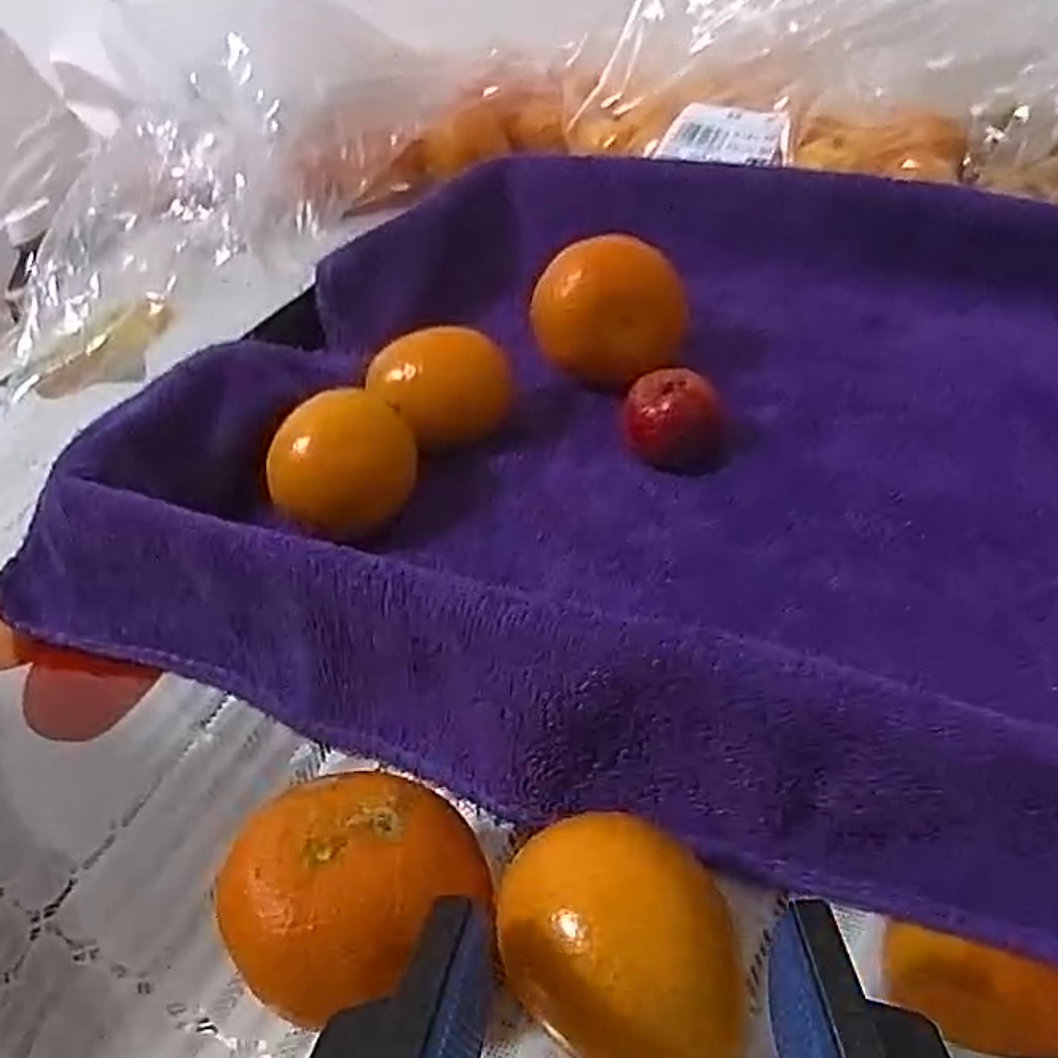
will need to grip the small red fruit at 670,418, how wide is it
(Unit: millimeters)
Approx. 23 mm.
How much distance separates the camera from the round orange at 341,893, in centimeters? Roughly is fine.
Approx. 13 cm.
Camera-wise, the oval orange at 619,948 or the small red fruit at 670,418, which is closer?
The oval orange.
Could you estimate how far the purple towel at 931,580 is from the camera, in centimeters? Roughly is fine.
Approx. 19 cm.
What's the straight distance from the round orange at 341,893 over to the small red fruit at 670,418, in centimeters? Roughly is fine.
Approx. 13 cm.
